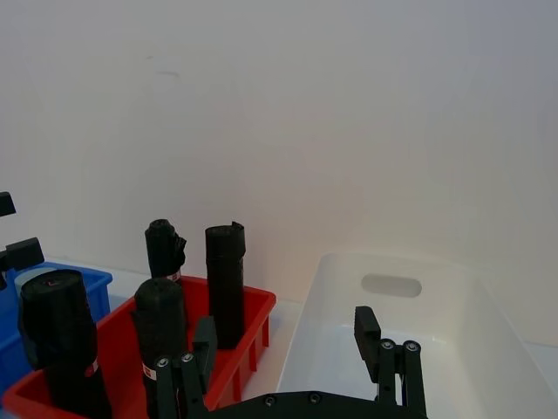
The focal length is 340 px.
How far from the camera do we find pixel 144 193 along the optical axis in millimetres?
587

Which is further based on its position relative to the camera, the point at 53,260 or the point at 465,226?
the point at 53,260

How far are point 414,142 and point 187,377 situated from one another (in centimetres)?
40.5

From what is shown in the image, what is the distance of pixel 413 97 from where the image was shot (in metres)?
0.424

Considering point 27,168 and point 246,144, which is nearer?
point 246,144

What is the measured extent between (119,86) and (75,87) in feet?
0.294

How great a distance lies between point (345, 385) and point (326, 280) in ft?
0.427

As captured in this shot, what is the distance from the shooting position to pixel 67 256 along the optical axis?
0.688 meters

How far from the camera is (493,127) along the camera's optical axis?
0.410 meters

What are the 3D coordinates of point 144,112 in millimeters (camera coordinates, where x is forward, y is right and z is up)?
(541, -210, 155)

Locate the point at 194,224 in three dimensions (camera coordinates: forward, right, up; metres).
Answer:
(0.576, -0.137, -0.025)

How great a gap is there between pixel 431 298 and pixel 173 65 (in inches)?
19.34

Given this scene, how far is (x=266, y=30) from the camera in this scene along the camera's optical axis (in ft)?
1.486

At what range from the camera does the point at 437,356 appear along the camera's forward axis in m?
0.434

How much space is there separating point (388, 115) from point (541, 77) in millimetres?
167

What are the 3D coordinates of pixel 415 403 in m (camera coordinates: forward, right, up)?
(0.117, 0.048, -0.067)

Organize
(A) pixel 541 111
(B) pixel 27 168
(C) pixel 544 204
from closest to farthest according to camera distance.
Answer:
1. (A) pixel 541 111
2. (C) pixel 544 204
3. (B) pixel 27 168

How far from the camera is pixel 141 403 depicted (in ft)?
1.216

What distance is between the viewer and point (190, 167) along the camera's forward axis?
0.546 m

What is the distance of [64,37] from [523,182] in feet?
2.291

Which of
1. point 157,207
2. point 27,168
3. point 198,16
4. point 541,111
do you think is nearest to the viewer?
point 541,111

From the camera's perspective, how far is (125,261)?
646 millimetres

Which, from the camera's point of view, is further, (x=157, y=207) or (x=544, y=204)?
(x=157, y=207)
